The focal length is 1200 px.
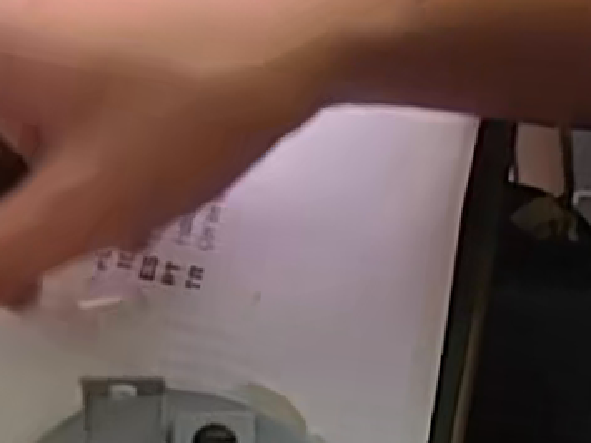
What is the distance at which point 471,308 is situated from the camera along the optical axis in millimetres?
360

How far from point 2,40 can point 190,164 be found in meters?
0.05

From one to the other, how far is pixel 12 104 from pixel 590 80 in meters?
0.16

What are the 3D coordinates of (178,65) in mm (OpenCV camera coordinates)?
(-26, -34, 265)

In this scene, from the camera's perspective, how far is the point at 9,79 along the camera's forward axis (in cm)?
26.5

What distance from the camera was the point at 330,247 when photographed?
351 mm

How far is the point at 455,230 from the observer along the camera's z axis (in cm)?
34.9

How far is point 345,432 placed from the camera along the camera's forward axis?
0.34 metres

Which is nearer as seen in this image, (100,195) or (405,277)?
(100,195)

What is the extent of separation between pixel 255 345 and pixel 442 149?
78mm

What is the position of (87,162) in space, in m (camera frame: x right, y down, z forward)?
(-0.046, -0.013, 0.266)

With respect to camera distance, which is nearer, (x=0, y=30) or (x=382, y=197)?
(x=0, y=30)

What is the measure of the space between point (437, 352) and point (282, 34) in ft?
0.39

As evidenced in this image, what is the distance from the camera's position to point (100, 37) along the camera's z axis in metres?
0.27

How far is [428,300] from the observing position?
13.64 inches

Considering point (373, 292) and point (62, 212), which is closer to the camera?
point (62, 212)

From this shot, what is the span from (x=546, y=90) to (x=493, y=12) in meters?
0.04

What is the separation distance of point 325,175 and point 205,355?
2.48 inches

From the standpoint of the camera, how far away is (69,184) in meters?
0.27

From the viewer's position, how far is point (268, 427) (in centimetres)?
31.8

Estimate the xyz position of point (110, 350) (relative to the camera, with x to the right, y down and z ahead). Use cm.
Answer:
(-5.3, 3.7, 33.9)
